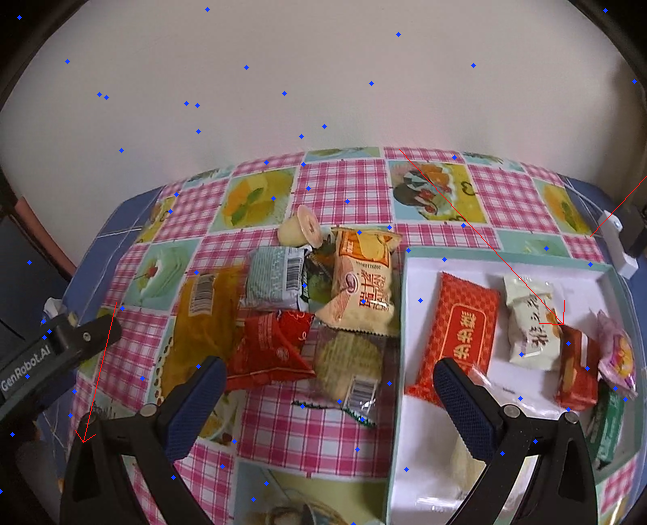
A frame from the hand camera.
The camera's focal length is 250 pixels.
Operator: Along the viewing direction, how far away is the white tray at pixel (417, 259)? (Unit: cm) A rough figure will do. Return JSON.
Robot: {"value_cm": 21}
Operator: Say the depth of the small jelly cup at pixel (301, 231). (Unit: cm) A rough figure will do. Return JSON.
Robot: {"value_cm": 23}
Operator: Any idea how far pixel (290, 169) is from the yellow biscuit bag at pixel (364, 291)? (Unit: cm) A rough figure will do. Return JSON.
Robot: {"value_cm": 24}
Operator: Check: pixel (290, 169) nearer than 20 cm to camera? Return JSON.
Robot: {"value": false}
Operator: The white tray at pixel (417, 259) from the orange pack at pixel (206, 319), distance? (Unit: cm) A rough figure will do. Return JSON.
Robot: {"value_cm": 18}
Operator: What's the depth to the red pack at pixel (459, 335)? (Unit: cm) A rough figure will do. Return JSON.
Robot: {"value_cm": 17}
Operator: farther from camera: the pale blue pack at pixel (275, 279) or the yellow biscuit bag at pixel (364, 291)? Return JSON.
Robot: {"value": "pale blue pack"}
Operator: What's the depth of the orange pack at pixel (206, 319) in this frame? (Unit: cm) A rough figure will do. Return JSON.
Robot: {"value_cm": 18}
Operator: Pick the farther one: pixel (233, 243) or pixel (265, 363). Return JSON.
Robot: {"value": "pixel (233, 243)"}
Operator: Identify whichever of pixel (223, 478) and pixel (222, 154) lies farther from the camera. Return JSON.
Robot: {"value": "pixel (222, 154)"}
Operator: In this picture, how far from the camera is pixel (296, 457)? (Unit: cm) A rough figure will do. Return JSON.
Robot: {"value_cm": 15}
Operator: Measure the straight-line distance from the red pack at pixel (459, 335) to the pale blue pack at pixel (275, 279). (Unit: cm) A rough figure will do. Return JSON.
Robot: {"value_cm": 16}
